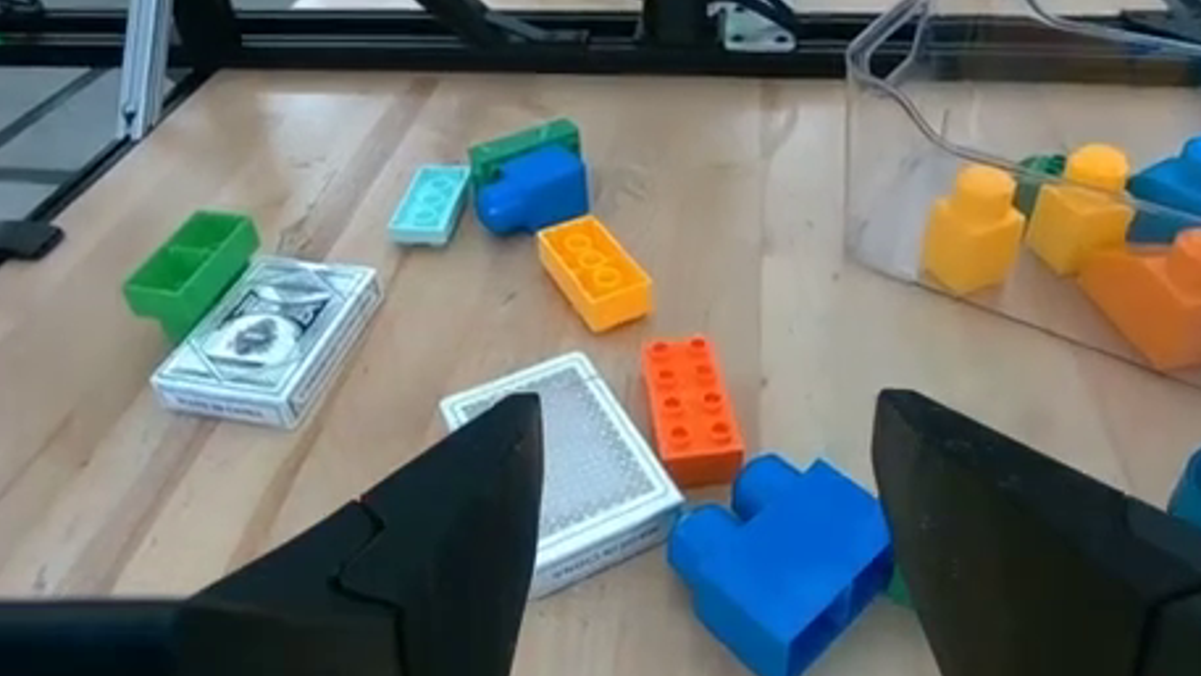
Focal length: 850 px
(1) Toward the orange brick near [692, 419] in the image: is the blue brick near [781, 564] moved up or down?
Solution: up
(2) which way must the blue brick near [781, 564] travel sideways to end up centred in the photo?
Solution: left
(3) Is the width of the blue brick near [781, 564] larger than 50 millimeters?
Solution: yes
